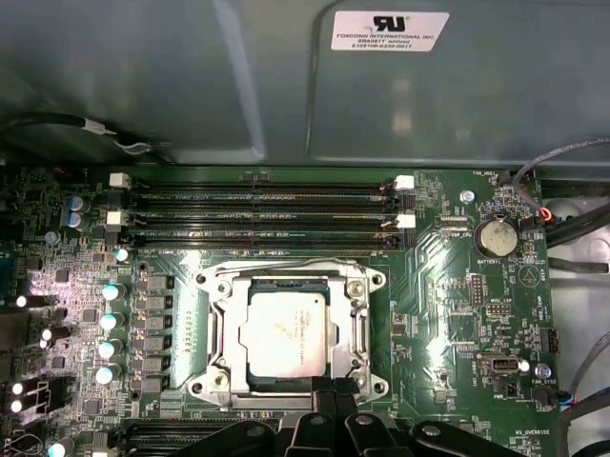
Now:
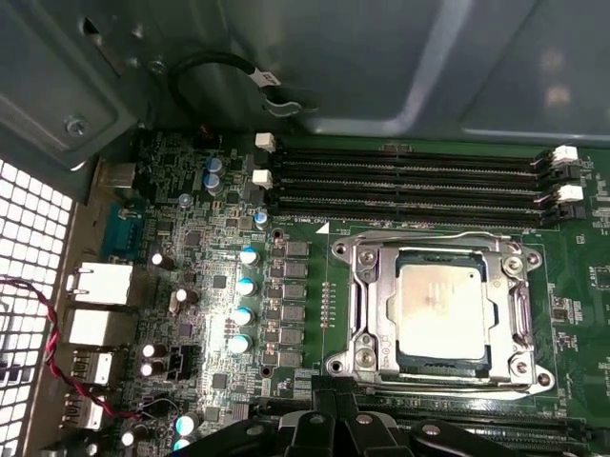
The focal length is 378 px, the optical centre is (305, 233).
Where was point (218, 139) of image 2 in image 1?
[83, 173]
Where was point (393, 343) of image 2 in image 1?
[244, 365]
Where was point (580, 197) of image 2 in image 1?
[413, 225]
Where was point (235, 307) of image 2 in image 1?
[105, 338]
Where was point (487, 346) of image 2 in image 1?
[328, 363]
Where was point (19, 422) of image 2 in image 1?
out of view
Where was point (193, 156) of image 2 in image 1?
[59, 191]
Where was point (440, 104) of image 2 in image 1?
[280, 142]
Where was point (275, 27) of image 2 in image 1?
[84, 92]
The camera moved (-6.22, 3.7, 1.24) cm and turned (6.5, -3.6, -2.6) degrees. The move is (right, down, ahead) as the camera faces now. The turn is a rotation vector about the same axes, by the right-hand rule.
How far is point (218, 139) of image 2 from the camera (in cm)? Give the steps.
Match in image 1: (83, 173)
Lens distortion: small
Corrected for the turn = (83, 173) rotated by (-6.5, 3.6, 2.6) degrees = (118, 209)
Parallax in x = 118 − 218 = -100 px
Pixels from centre = 118 − 305 = -187 px
Depth = (focal length × move right − pixels from centre × move ahead) ÷ parallax = (378 × (-6.22) − (-187) × 1.24) ÷ (-100) = (-2351.16 − (-231.88)) ÷ (-100) = -2119.28 ÷ (-100) = 21.2 cm
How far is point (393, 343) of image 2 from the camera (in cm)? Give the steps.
Match in image 1: (244, 365)
Lens distortion: small
Corrected for the turn = (244, 365) rotated by (-6.5, 3.6, 2.6) degrees = (259, 411)
Parallax in x = 259 − 393 = -134 px
Pixels from centre = 259 − 305 = -46 px
Depth = (focal length × move right − pixels from centre × move ahead) ÷ parallax = (378 × (-6.22) − (-46) × 1.24) ÷ (-134) = (-2351.16 − (-57.04)) ÷ (-134) = -2294.12 ÷ (-134) = 17.1 cm
